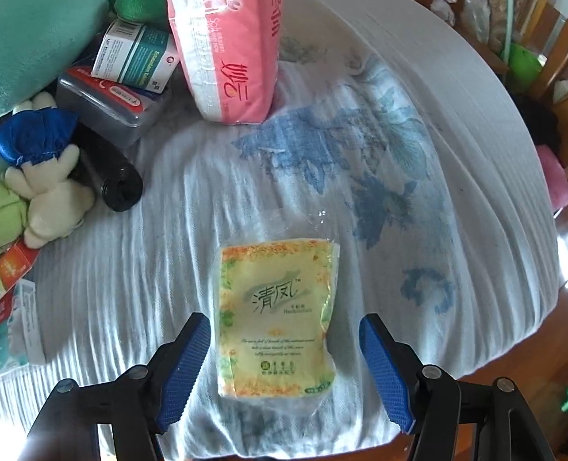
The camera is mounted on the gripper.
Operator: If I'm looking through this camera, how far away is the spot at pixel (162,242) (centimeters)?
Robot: about 15.6 cm
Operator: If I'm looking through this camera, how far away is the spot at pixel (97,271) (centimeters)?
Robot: about 15.2 cm
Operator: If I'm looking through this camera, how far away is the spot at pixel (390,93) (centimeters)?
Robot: about 18.3 cm
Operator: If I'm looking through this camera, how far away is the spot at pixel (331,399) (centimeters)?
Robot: about 11.9 cm
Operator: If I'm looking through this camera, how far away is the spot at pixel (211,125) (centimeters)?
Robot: about 18.8 cm
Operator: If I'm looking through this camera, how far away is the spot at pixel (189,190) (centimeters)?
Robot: about 16.8 cm
